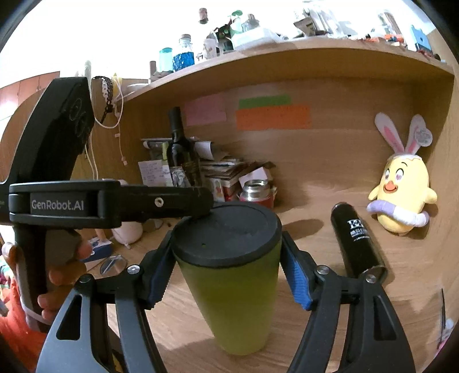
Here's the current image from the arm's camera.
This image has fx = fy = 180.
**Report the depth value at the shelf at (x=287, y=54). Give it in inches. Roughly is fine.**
8 in

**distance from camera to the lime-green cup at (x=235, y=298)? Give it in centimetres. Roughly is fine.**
9 cm

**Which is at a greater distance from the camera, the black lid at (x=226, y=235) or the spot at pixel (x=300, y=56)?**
The spot at pixel (x=300, y=56)

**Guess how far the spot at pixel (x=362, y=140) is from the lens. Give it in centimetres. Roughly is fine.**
34 cm

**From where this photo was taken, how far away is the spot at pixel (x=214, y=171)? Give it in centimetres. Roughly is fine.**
44 cm

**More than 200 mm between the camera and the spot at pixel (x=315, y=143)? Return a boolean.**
True

